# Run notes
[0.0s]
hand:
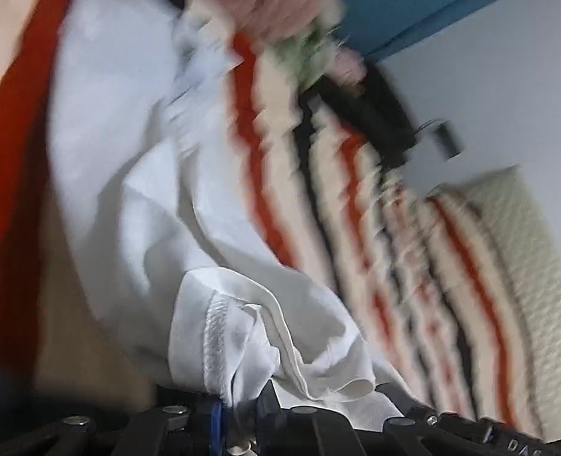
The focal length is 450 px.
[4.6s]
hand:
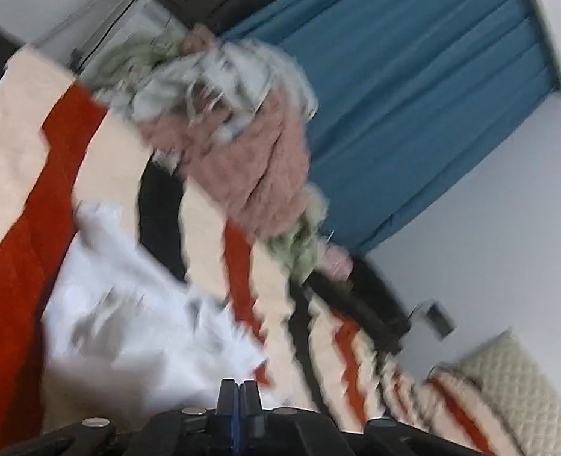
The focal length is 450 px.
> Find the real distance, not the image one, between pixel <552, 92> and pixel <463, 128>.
2.5 ft
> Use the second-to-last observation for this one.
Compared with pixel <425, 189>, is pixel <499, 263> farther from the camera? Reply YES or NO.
NO
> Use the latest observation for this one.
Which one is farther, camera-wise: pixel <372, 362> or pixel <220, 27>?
pixel <220, 27>
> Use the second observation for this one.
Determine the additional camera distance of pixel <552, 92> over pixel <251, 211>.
2.7 ft
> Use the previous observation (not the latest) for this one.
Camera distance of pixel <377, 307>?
2.9 ft
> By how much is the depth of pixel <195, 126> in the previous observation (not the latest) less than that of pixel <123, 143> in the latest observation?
0.6 ft
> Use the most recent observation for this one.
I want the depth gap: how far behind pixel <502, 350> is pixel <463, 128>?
2.1 ft
